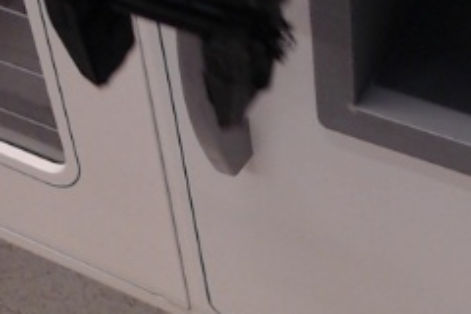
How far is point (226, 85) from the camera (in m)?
0.407
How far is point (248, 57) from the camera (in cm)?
39.9
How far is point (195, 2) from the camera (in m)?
0.405
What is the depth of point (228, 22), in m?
0.393
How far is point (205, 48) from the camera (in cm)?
39.5
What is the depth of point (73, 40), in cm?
42.7
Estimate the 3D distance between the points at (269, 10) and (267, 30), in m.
0.014
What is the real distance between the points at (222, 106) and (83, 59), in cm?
5.7
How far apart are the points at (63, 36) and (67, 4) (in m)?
0.020
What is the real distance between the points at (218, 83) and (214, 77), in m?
0.003
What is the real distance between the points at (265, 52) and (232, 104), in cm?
2.7
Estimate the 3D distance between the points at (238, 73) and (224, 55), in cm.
0.9
